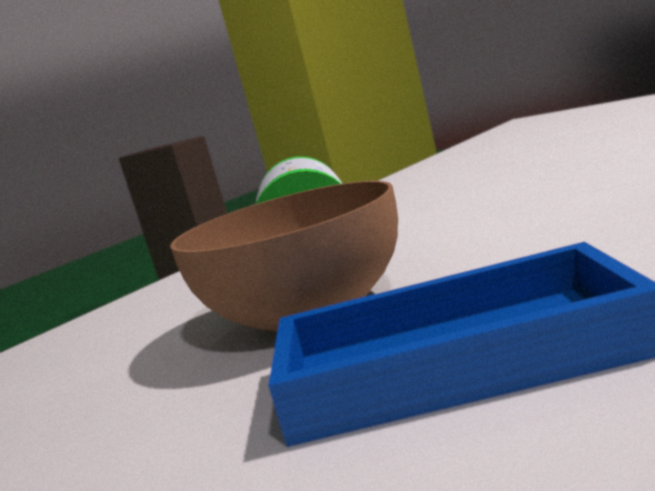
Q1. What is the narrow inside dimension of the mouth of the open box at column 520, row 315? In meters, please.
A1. roughly 0.054 m

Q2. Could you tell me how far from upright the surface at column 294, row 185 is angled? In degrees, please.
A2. roughly 0°

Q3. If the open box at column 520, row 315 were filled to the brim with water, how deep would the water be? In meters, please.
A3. roughly 0.017 m

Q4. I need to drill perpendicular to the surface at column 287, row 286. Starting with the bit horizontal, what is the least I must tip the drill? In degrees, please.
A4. roughly 18°

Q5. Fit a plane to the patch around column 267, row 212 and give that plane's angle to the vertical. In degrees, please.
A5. roughly 1°

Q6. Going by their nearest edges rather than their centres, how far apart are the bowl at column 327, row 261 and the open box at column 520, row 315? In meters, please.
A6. roughly 0.013 m

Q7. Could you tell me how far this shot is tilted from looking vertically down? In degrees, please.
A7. roughly 77°

